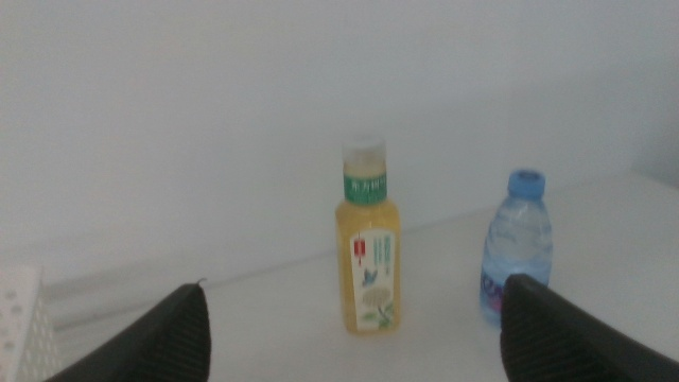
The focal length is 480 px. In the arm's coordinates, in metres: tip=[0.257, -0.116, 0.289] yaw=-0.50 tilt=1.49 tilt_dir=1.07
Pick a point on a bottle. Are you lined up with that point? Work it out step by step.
Bottle: at (366, 212)
Going straight down, the gripper lands: below the image
Error right in the image: about 0.018 m
Error up in the image: about 0.290 m
Image right, in the arm's axes = (cos(yaw), sin(yaw)) = (cos(-0.50), sin(-0.50)) = (0.878, -0.479)
Image up, in the arm's axes = (-sin(yaw), cos(yaw)) = (0.479, 0.878)
Move = error right * image right + error up * image up = 0.018 * (0.878, -0.479) + 0.290 * (0.479, 0.878) = (0.155, 0.246) m
Target = tip + move = (0.257, -0.116) + (0.155, 0.246) = (0.412, 0.130) m
Length of the move = sqrt(0.155^2 + 0.246^2) = 0.291 m
Lined up (within 0.02 m)? 0.291 >= 0.02, so no
